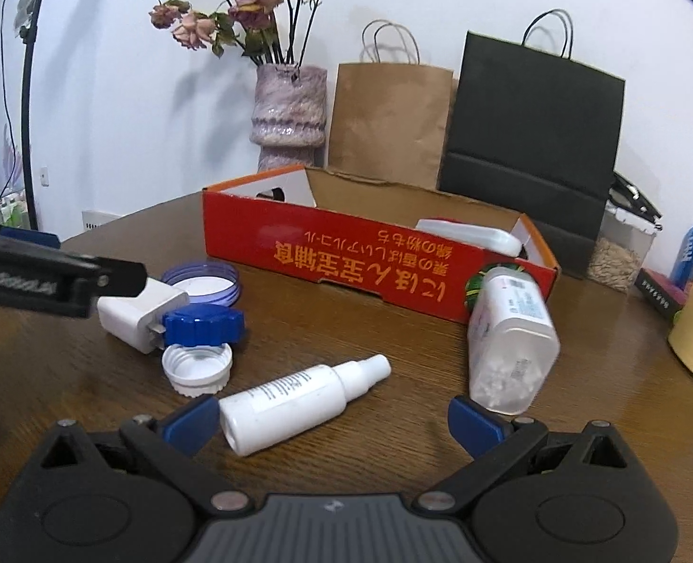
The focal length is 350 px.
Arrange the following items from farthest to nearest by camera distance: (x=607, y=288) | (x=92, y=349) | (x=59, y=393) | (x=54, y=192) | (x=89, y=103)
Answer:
(x=54, y=192) > (x=89, y=103) > (x=607, y=288) > (x=92, y=349) > (x=59, y=393)

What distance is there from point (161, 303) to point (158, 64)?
2.774 feet

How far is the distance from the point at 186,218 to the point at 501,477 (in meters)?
0.493

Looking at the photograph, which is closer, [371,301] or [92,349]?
[92,349]

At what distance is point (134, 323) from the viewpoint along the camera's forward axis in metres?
0.187

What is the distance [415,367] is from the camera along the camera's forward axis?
0.225 metres

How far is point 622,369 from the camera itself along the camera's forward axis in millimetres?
249

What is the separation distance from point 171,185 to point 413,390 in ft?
2.799

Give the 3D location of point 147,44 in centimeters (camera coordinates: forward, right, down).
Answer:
(67.5, -52.1, -65.8)

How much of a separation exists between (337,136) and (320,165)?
0.084m

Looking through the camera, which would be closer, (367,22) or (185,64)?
(367,22)

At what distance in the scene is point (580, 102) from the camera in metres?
0.367

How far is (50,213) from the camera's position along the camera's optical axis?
3.657ft

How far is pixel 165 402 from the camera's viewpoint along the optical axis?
0.167 meters

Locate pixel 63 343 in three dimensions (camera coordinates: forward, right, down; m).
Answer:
(0.192, -0.207, 0.040)

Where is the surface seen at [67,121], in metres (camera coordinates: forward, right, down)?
(0.883, -1.001, -0.620)

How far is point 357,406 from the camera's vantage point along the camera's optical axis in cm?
18.8

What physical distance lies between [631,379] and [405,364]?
8.83 inches

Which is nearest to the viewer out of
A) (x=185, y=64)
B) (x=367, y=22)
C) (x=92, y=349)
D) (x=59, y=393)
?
(x=59, y=393)

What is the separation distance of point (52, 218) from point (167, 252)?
1.365m

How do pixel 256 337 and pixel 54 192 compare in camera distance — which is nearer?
pixel 256 337

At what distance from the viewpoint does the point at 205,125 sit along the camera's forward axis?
2.356ft

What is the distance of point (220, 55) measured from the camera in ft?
1.582
